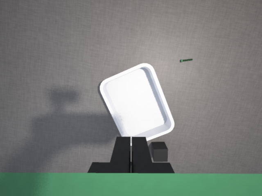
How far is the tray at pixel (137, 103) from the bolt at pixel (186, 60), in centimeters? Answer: ~17.8 cm
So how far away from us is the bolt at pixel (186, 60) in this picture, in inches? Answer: ~12.8 in
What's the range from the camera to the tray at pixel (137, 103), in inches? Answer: ~13.8 in
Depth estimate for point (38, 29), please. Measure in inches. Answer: ~12.7 in
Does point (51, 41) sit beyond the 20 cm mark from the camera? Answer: yes
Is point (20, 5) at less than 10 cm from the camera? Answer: no
